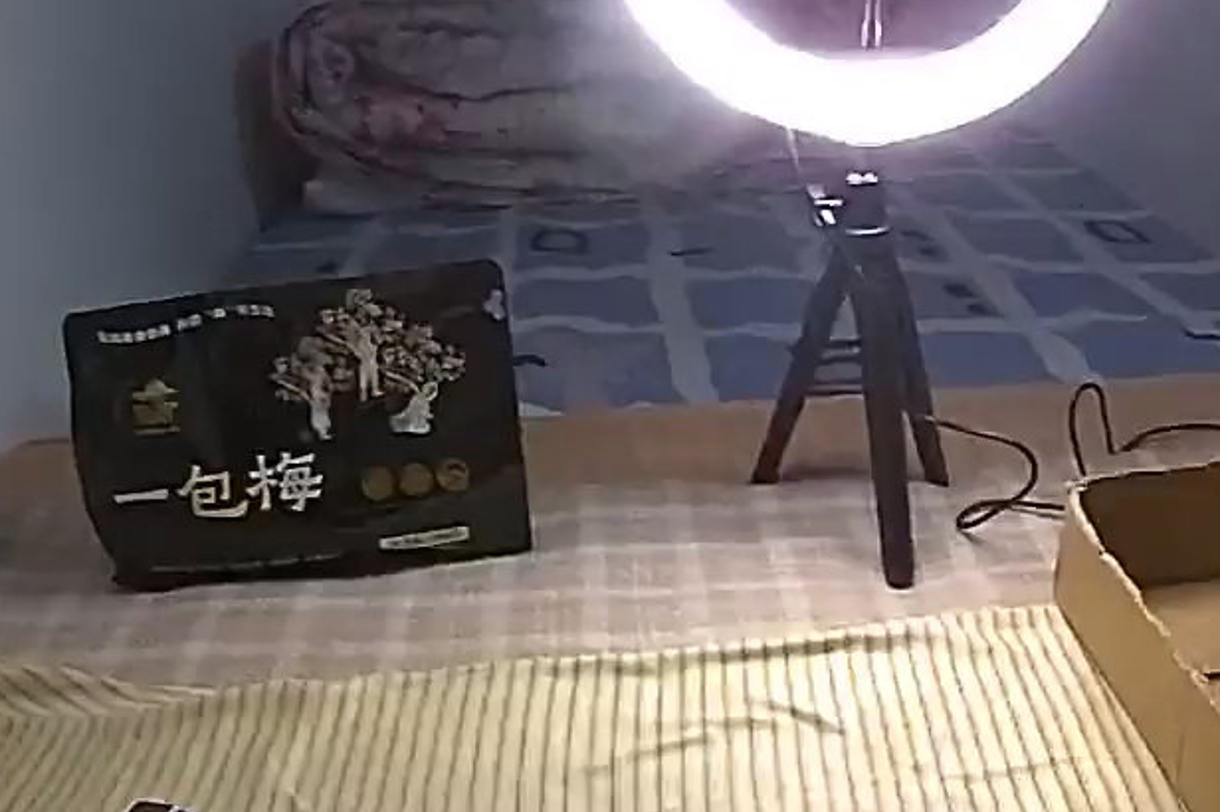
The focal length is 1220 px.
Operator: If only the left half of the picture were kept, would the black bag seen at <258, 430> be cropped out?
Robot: no
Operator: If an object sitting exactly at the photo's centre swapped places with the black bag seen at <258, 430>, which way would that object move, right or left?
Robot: left
